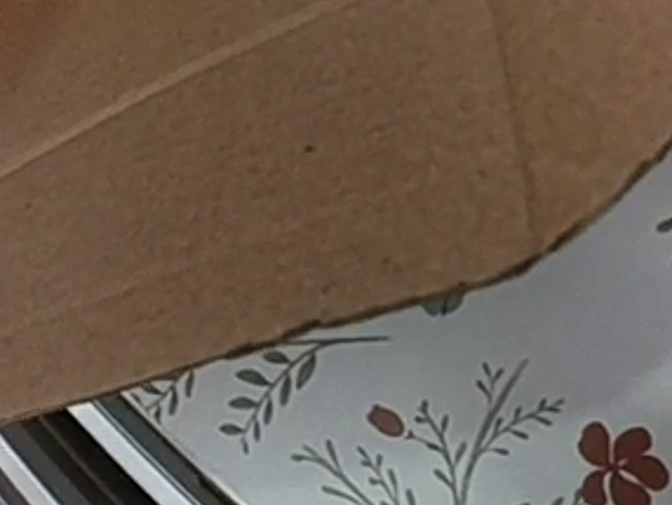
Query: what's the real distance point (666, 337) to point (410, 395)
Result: I'd say 5.3 cm.
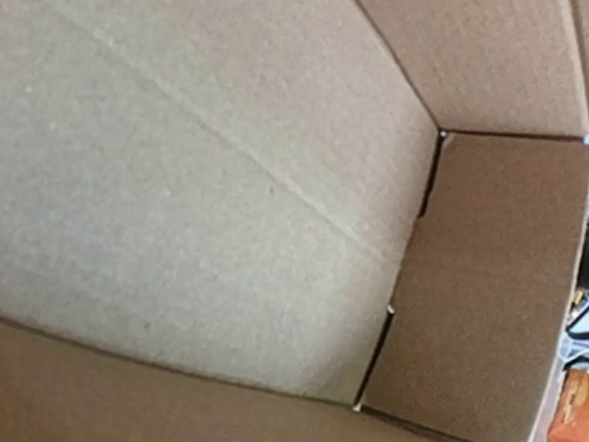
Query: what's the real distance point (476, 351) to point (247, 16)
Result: I'd say 10.2 cm.
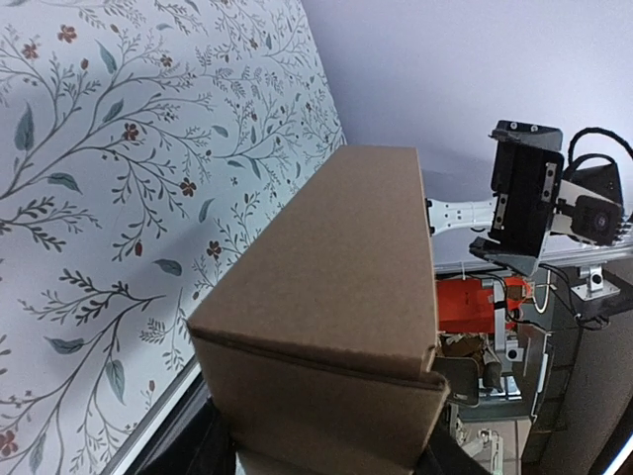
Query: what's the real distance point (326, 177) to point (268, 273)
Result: I'd say 7.2 cm.
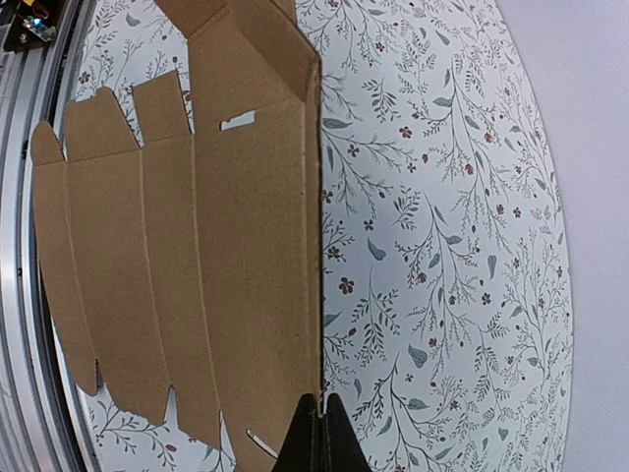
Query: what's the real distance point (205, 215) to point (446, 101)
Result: I'd say 38.5 cm.
